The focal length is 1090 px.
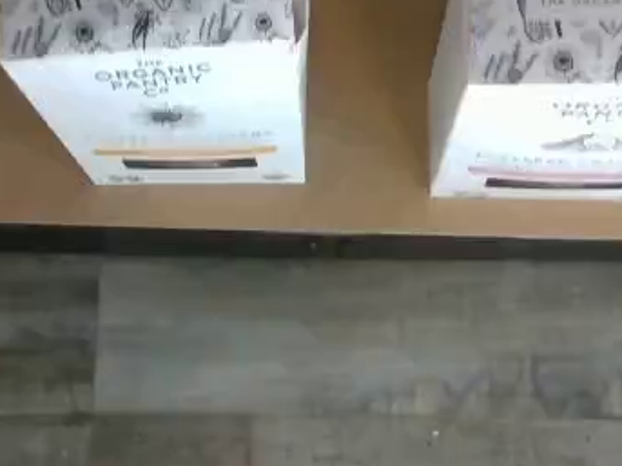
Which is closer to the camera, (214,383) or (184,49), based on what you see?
(184,49)

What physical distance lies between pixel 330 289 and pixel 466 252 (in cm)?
8.5

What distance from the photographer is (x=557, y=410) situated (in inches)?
25.42

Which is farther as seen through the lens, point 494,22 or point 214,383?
point 214,383

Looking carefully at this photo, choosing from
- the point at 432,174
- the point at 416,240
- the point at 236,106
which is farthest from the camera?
the point at 416,240

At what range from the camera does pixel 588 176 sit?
546mm

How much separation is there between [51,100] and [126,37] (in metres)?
0.062

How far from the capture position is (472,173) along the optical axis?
55.3 centimetres

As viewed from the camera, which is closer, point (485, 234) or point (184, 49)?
point (184, 49)

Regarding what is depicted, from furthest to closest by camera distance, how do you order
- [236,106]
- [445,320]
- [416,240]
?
[445,320] > [416,240] > [236,106]

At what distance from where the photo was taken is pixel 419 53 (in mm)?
624

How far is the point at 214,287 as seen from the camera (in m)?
0.670

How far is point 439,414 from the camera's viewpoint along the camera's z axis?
2.121 ft

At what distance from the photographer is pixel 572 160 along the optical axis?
1.712 ft

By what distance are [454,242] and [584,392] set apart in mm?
122

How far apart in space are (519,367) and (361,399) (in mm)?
95

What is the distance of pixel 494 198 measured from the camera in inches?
23.63

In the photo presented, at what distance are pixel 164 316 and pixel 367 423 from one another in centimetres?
14.0

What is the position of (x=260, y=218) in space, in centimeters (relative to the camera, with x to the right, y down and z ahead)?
(-2.8, -0.8, 60.7)

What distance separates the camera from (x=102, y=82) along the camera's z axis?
460 millimetres

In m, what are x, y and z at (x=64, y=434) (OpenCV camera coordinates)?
(-0.149, 0.122, 0.649)

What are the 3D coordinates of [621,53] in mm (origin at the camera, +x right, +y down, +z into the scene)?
(117, -68, 431)

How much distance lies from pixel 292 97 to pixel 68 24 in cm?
10.3
